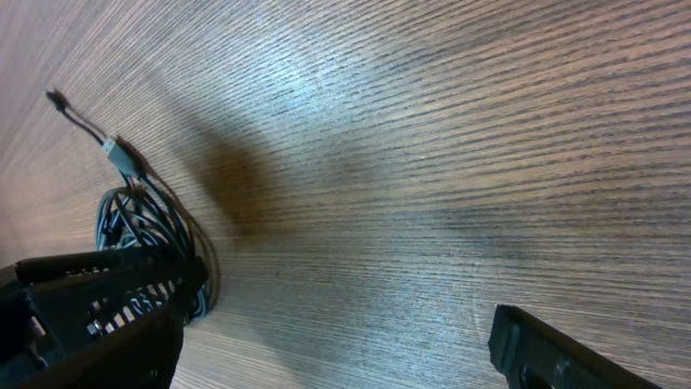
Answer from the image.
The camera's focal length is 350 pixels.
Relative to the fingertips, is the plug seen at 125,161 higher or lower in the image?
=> The plug seen at 125,161 is higher in the image.
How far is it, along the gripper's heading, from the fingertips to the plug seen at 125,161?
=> Along the tool axis, the plug seen at 125,161 sits beyond the tool tip by 0.164 m.
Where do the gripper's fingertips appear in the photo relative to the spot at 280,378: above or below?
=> In the photo, the gripper's fingertips are above the spot at 280,378.
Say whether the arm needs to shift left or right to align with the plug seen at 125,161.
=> To center on the plug seen at 125,161, the arm must translate left.
